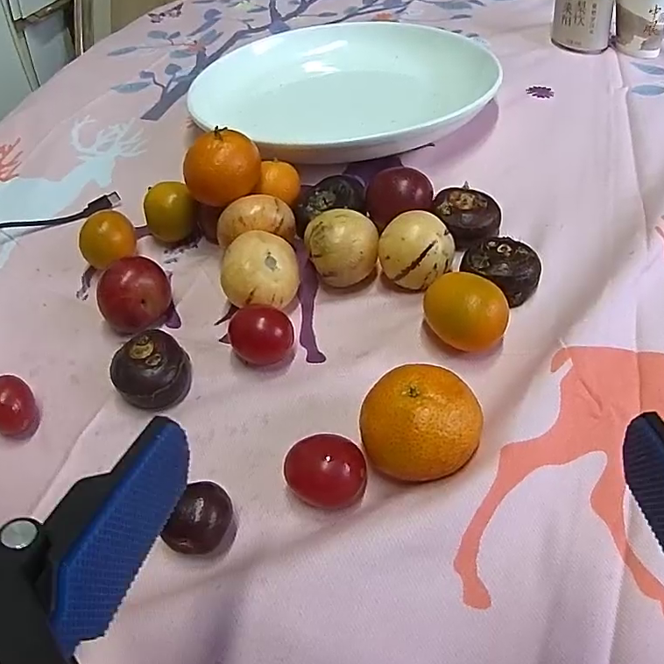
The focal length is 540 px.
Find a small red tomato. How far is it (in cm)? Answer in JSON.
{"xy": [261, 332], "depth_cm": 24.0}
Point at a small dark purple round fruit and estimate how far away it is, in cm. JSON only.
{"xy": [504, 260], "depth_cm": 27.1}
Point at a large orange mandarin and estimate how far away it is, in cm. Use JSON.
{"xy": [421, 419], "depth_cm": 18.8}
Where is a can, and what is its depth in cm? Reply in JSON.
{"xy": [582, 19], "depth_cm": 51.2}
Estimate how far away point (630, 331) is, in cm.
25.4
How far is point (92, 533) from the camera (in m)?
0.065
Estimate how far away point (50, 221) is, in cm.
33.7
